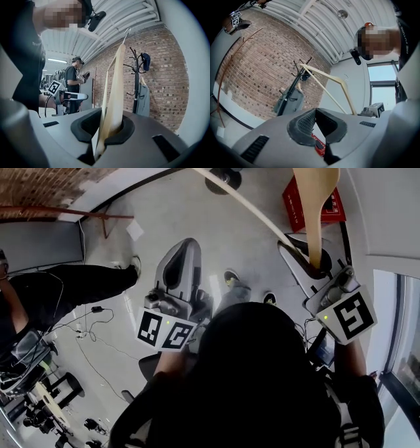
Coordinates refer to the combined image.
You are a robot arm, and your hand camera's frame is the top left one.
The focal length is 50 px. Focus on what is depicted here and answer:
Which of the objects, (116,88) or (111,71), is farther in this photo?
(111,71)

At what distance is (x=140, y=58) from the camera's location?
0.813m

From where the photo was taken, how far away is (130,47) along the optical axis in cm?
56.6

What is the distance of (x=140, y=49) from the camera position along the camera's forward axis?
786 millimetres

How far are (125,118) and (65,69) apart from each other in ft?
3.926

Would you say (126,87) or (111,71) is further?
(111,71)

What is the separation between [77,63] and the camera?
102.1 cm

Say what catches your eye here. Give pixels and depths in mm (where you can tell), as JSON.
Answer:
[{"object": "hanger", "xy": [115, 98]}, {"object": "black coat rack", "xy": [136, 78], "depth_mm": 628}, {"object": "dark cap", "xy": [146, 61], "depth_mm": 557}, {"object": "grey garment", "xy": [143, 100], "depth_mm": 475}]

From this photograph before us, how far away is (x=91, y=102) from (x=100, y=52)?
2.107 meters

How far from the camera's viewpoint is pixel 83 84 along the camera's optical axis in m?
1.747

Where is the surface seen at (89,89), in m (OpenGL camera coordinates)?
(-0.590, -0.229, -1.907)

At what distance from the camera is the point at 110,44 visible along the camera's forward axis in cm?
144.3

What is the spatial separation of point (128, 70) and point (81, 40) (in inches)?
81.72

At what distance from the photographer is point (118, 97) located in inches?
2.81

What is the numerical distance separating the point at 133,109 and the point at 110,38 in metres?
1.937

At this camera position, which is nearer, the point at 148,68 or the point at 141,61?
the point at 148,68

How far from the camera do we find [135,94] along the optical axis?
628mm

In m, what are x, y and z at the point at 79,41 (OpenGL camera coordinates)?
(-1.006, 1.717, -1.530)
